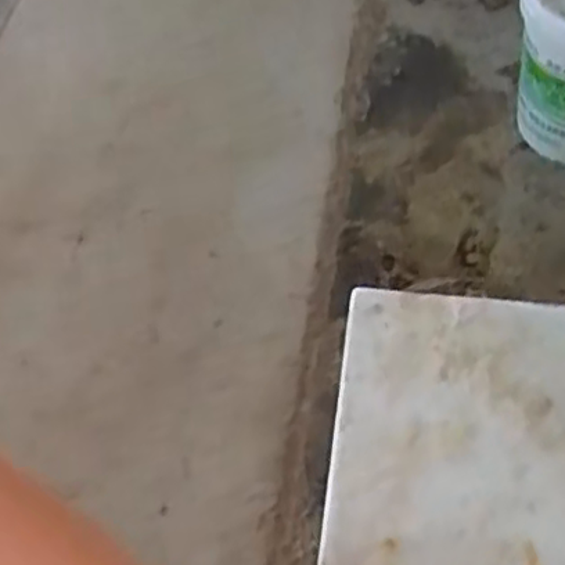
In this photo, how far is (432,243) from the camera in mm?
1508

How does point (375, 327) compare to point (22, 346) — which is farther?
point (22, 346)

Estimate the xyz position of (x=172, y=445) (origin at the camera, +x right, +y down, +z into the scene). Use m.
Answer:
(-0.174, 0.255, 1.340)

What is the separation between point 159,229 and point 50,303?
24.7cm

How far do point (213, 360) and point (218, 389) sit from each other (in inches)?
2.33

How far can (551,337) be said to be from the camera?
0.52 m

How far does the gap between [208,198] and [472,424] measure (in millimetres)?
1201

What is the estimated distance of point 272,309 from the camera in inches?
59.30

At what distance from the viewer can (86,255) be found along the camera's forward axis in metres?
1.61

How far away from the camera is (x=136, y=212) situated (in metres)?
1.65

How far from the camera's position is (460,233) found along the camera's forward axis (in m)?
1.52

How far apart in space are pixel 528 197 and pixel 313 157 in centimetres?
43.4

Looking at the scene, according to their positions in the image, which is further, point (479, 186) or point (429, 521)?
point (479, 186)

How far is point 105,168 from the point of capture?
5.653 feet

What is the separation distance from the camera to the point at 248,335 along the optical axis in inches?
58.27

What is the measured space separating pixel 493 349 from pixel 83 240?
1.22 m

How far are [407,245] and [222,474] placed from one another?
1.716 ft

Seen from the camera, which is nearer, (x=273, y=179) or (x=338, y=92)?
(x=273, y=179)

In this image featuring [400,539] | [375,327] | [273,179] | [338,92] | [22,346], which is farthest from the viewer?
[338,92]

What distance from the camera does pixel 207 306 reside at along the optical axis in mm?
1505

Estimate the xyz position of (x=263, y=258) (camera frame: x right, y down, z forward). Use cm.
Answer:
(-3.5, -4.6, 155.3)

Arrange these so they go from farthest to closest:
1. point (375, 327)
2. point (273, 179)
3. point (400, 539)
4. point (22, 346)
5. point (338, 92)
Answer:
point (338, 92)
point (273, 179)
point (22, 346)
point (375, 327)
point (400, 539)

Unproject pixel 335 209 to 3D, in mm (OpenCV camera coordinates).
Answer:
(102, -140, 1577)
